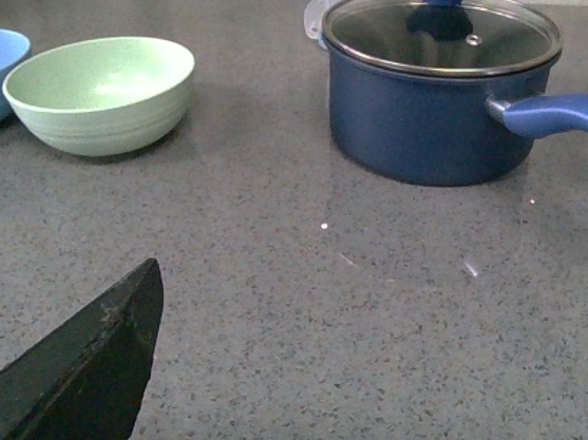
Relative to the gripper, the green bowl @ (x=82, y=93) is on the left.
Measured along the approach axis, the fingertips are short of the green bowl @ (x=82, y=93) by 35.0 centimeters.
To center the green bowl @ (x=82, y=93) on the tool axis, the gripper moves 22.0 centimeters to the left and 12.6 centimeters down.
